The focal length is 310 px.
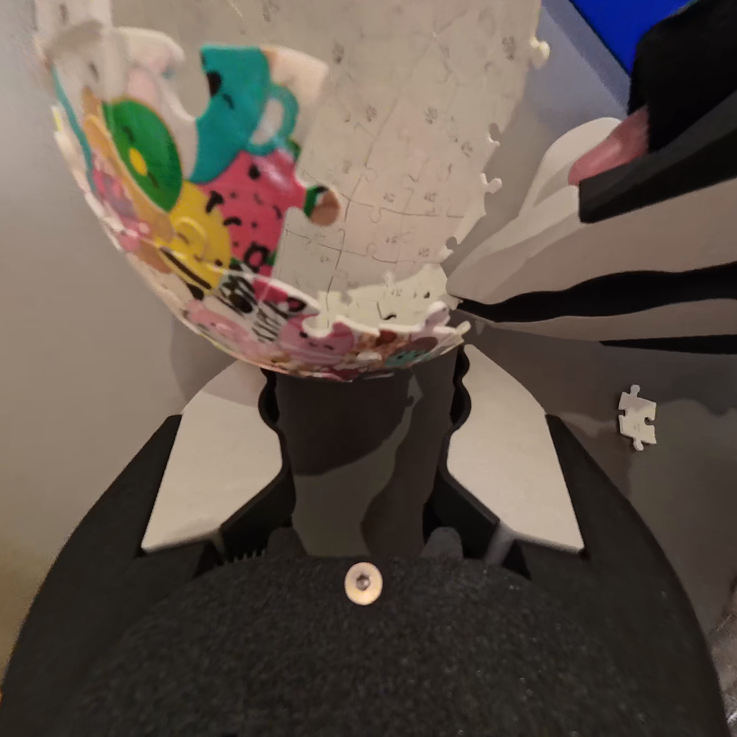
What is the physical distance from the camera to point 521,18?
71 millimetres

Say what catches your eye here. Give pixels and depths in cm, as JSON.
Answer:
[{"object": "half-built puzzle ball", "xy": [255, 191], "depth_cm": 4.7}]

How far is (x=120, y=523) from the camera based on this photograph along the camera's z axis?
6.1 centimetres

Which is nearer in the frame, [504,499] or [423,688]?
[423,688]

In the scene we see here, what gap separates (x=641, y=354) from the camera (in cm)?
20.8

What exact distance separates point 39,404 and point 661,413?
0.335 m

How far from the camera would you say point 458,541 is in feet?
0.189

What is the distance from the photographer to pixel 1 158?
0.441 feet

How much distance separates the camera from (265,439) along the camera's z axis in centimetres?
8.0

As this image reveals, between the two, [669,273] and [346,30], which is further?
[669,273]

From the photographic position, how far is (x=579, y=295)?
10.8 cm

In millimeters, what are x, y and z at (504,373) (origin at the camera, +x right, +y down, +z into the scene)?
(46, 2, 105)

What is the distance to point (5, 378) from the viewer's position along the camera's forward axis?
0.403 ft

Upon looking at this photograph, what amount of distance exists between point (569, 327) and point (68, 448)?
20.0 centimetres

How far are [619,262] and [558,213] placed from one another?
2.2 cm

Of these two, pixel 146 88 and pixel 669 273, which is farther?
pixel 669 273

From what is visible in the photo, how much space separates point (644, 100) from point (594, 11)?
0.289m

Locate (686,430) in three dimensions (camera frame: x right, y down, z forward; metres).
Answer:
(0.212, 0.041, 0.207)
